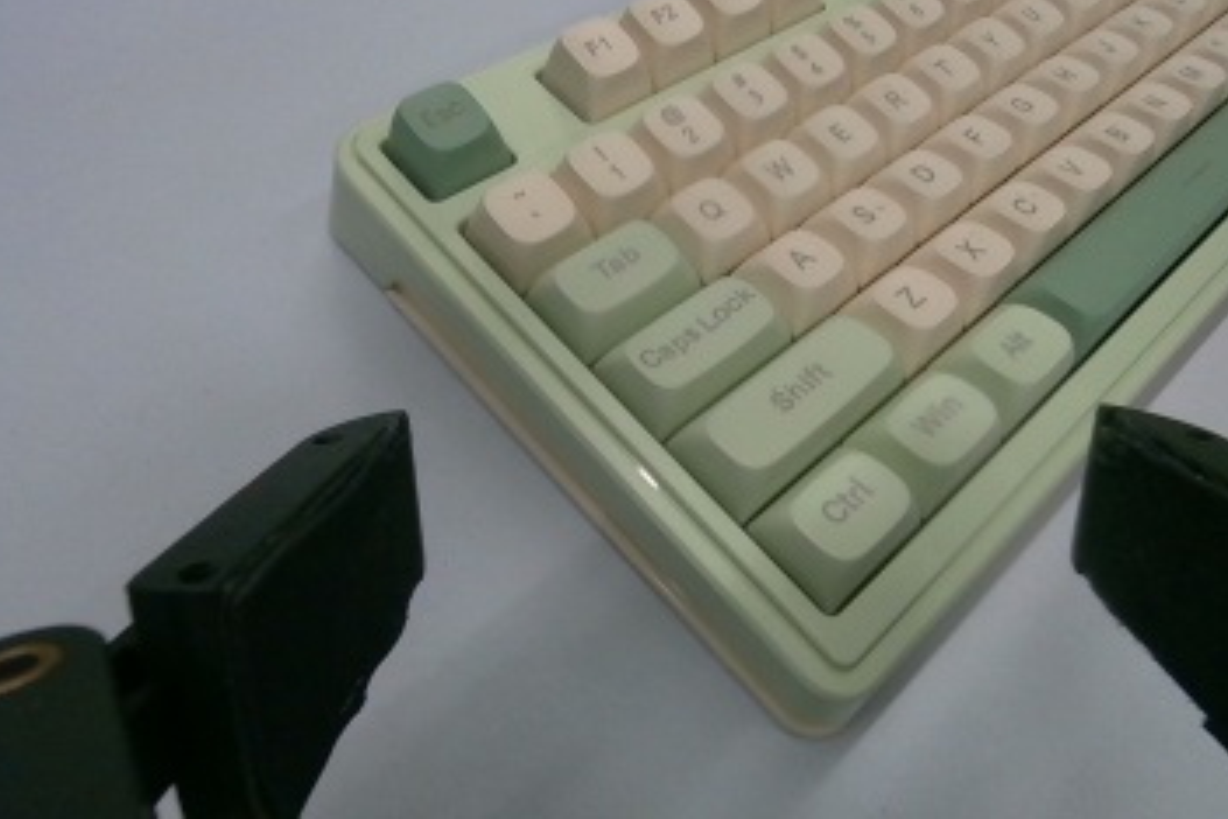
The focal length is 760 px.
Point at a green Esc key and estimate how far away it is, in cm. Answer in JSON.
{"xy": [442, 145], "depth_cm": 14.0}
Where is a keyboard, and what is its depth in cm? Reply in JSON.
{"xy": [813, 229], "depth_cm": 14.8}
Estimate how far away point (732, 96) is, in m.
0.158
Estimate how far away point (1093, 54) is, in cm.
18.5
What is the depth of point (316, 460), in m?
0.078
